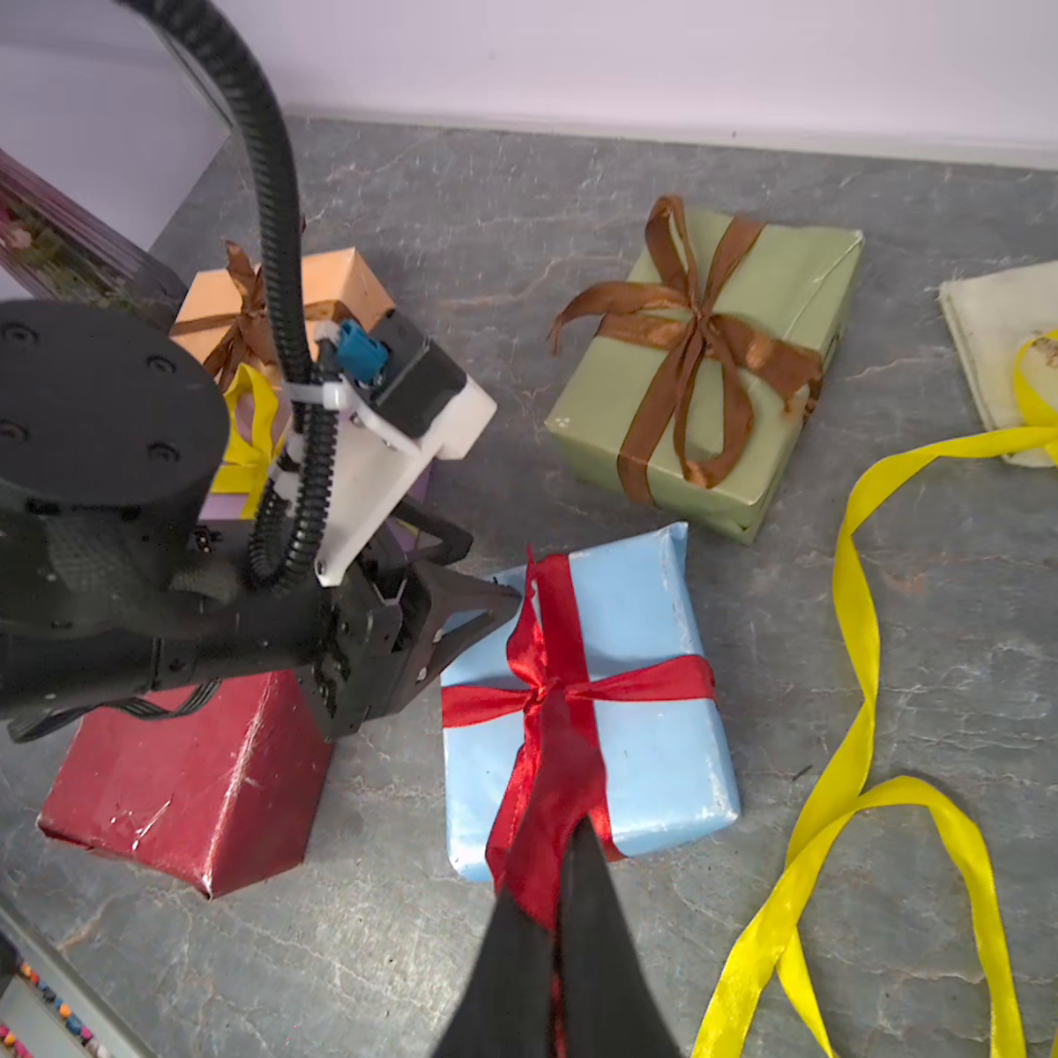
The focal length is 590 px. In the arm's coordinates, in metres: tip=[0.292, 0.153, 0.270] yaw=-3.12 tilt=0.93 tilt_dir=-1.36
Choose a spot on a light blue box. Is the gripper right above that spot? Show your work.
Light blue box: pixel (651, 762)
Going straight down, the gripper lands at: (657, 828)
Error right in the picture: about 0.000 m
Error up in the picture: about 0.025 m
Picture right, in the arm's axes = (cos(yaw), sin(yaw)) = (cos(-3.12), sin(-3.12)) = (-1.000, -0.022)
Picture up, in the arm's axes = (-sin(yaw), cos(yaw)) = (0.022, -1.000)
Move = error right * picture right + error up * picture up = 0.000 * (-1.000, -0.022) + 0.025 * (0.022, -1.000) = (0.001, -0.025) m
Goal = tip + move = (0.292, 0.153) + (0.001, -0.025) = (0.293, 0.128) m
Distance to move = sqrt(0.001^2 + (-0.025)^2) = 0.025 m
Lined up (within 0.02 m)? 0.025 >= 0.02, so no
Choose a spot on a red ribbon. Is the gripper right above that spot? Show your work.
Red ribbon: pixel (556, 679)
Going straight down, the gripper lands at: (657, 828)
Error right in the picture: about -0.043 m
Error up in the picture: about 0.060 m
Picture right, in the arm's axes = (cos(yaw), sin(yaw)) = (cos(-3.12), sin(-3.12)) = (-1.000, -0.022)
Picture up, in the arm's axes = (-sin(yaw), cos(yaw)) = (0.022, -1.000)
Move = error right * picture right + error up * picture up = -0.043 * (-1.000, -0.022) + 0.060 * (0.022, -1.000) = (0.044, -0.059) m
Goal = tip + move = (0.292, 0.153) + (0.044, -0.059) = (0.336, 0.094) m
Distance to move = sqrt(0.044^2 + (-0.059)^2) = 0.074 m
Lined up (within 0.02 m)? 0.074 >= 0.02, so no
